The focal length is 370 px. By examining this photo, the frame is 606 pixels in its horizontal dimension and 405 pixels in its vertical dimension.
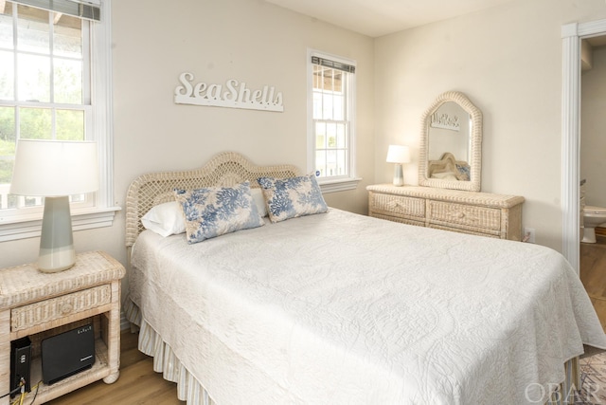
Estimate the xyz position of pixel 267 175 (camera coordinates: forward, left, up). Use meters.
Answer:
(3.35, 0.32, 0.24)

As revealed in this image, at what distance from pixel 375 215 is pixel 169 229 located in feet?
7.80

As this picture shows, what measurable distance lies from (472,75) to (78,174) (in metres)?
3.50

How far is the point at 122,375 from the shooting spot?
2156 millimetres

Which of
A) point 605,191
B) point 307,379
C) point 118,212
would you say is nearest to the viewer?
point 307,379

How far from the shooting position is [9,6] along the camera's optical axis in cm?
216

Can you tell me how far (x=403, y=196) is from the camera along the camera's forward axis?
12.6ft

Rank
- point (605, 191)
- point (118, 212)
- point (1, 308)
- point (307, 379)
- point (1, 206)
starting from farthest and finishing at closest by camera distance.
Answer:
point (605, 191), point (118, 212), point (1, 206), point (1, 308), point (307, 379)

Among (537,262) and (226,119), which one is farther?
(226,119)

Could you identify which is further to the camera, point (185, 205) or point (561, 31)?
point (561, 31)

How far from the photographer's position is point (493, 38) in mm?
3490

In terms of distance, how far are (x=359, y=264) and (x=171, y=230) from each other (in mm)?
1228

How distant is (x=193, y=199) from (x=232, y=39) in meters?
1.50

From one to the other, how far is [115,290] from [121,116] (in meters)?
1.19

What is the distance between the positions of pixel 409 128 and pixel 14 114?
11.6 ft

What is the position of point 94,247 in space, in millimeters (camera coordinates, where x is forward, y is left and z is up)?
(2471, 1390, -296)

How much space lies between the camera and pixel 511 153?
3477mm

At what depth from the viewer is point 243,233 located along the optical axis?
2.47m

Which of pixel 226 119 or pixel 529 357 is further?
pixel 226 119

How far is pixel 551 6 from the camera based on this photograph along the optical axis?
3.14 m

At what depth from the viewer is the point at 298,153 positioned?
372cm

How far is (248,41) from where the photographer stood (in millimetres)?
3186

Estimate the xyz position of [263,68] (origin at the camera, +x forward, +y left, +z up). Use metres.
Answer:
(3.32, 0.35, 1.19)
